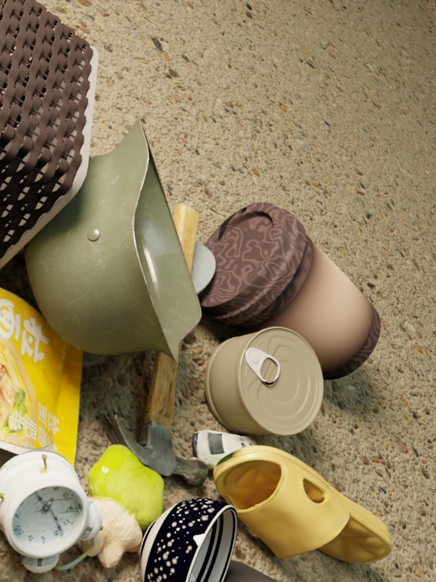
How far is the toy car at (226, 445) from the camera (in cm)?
86.6
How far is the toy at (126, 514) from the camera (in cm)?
72.2
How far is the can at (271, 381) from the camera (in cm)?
90.0
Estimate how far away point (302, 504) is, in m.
0.789
